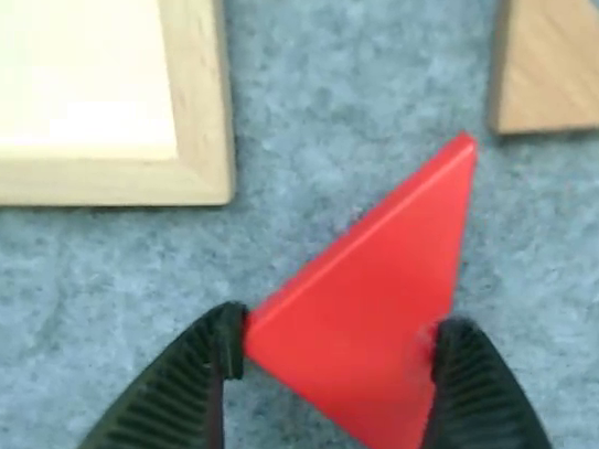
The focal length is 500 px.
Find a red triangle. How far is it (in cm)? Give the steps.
Pixel: (344, 334)
Edges: (298, 274), (451, 306)
Span in pixels = √((451 − 298)² + (306 − 274)²) = 156 px
True span ≈ 3.5 cm
Depth = focal length × true span / span in pixels = 500 × 3.5 / 156 = 11.2 cm
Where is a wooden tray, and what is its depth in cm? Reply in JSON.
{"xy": [97, 104], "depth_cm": 9.7}
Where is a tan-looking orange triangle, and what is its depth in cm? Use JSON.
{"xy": [565, 73], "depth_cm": 8.9}
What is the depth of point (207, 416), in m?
0.09
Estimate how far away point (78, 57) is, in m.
0.09
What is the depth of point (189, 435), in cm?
8.2
